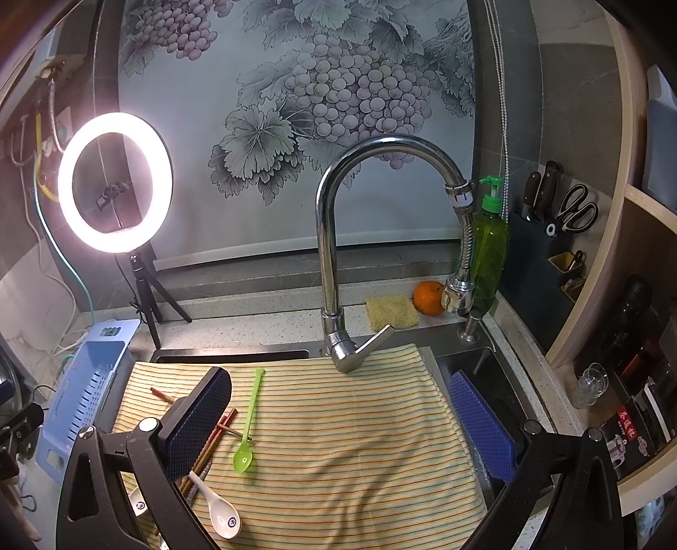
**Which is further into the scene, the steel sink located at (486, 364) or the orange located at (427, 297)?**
the orange

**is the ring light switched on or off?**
switched on

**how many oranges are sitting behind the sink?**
there is one orange.

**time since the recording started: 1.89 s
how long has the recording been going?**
it has been going for 1.89 s.

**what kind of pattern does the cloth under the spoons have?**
thin horizontal stripes

